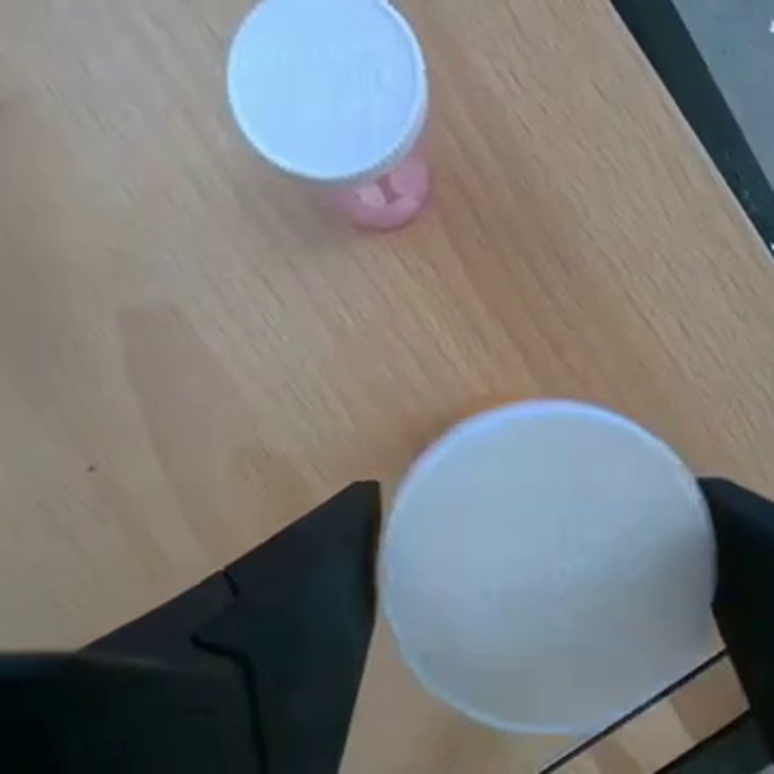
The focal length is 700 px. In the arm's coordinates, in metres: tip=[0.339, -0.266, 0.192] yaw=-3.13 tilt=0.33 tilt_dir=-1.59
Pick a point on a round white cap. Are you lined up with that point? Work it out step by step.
Round white cap: pixel (547, 562)
Going straight down, the gripper lands at: (551, 506)
Gap right in the picture ~ -0.002 m
Gap up in the picture ~ -0.004 m
Picture right, in the arm's axes = (cos(yaw), sin(yaw)) = (cos(-3.13), sin(-3.13)) = (-1.000, -0.012)
Picture up, in the arm's axes = (-sin(yaw), cos(yaw)) = (0.012, -1.000)
Move = gap right * picture right + gap up * picture up = -0.002 * (-1.000, -0.012) + (-0.004) * (0.012, -1.000) = (0.002, 0.004) m
Target = tip + move = (0.339, -0.266) + (0.002, 0.004) = (0.341, -0.262) m
Distance to move = sqrt(0.002**2 + 0.004**2) = 0.004 m
Lined up (within 0.02 m)? 0.004 < 0.02, so yes
